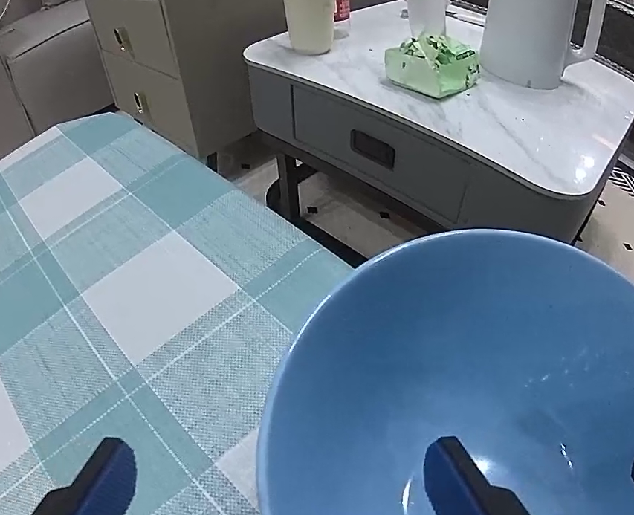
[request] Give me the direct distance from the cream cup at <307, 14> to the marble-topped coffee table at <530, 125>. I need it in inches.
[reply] 14.6 in
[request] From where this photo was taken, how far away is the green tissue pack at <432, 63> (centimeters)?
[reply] 56.8 cm
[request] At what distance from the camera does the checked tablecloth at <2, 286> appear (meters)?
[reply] 0.273 m
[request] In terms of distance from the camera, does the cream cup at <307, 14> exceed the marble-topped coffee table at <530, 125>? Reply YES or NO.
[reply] YES
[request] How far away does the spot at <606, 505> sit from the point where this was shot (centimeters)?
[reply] 14.4 cm
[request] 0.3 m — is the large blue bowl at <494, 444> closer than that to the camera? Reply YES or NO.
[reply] YES
